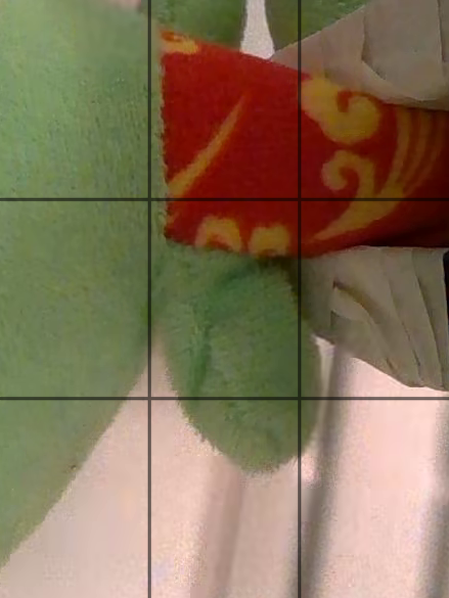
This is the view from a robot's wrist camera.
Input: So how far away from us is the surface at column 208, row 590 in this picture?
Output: 20.0 centimetres
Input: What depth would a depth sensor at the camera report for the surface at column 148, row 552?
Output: 19.6 centimetres
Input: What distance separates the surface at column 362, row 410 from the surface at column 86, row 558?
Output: 9.0 centimetres
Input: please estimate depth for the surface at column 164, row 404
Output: 19.4 centimetres
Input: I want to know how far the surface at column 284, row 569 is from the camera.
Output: 20.1 centimetres
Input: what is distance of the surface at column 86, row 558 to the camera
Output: 19.0 centimetres
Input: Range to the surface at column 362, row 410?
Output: 20.3 centimetres
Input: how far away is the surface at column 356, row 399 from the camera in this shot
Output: 20.3 centimetres
